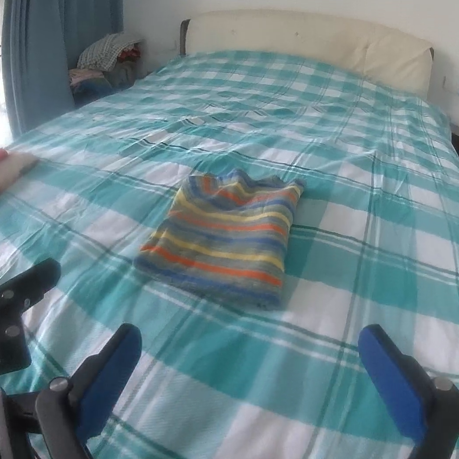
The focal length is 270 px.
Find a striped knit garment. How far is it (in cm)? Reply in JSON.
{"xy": [221, 240], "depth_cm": 35.3}
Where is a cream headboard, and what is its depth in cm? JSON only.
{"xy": [397, 60], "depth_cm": 108.1}
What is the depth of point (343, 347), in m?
0.263
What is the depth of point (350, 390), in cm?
22.7
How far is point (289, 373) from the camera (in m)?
0.243
